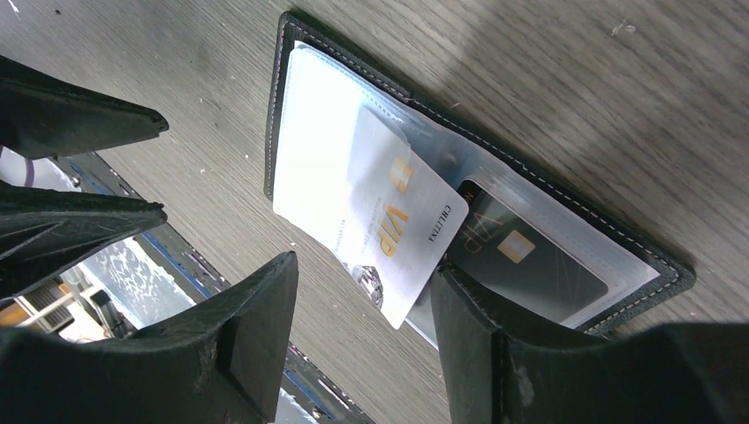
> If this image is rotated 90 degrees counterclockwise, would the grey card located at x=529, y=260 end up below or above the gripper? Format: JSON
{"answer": "above"}
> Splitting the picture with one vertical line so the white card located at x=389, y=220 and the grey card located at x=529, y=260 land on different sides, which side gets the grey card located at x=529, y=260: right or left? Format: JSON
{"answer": "right"}
